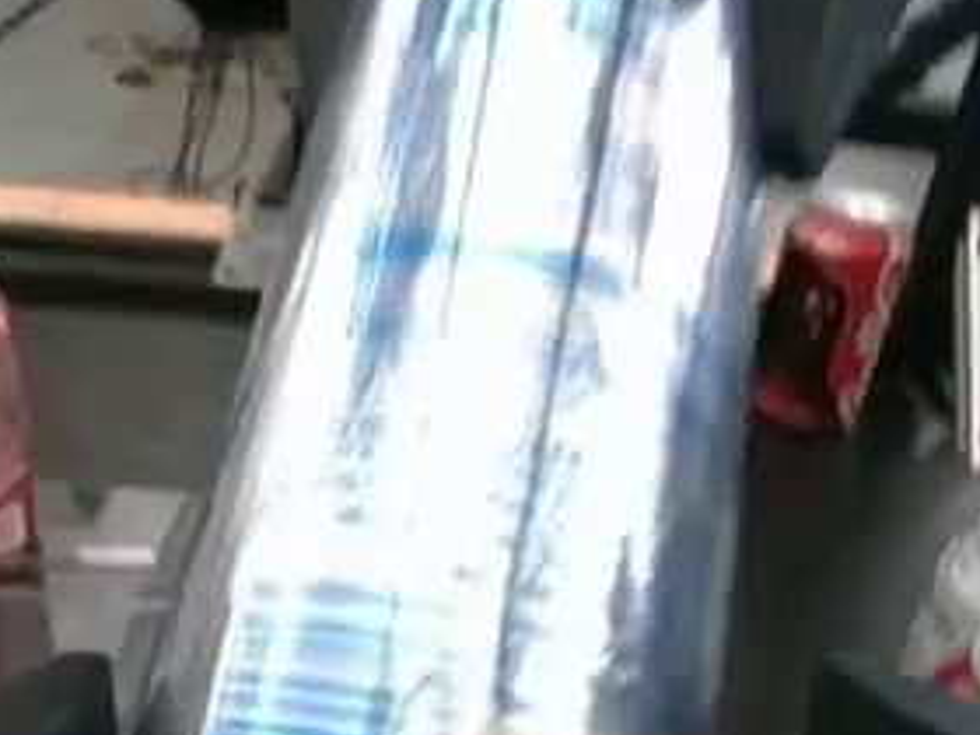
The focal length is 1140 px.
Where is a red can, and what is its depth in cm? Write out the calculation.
Position in the image: (845, 250)
Edge pixels: (788, 424), (865, 192)
Size in the image = sqrt((865 - 788)**2 + (424 - 192)**2) = 244 px
Physical size ~ 13.5 cm
Depth = focal length * physical size / size in the image = 1140 * 13.5 / 244 = 63.1 cm
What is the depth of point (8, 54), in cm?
400.4
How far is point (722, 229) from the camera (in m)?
0.114
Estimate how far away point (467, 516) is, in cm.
9.4
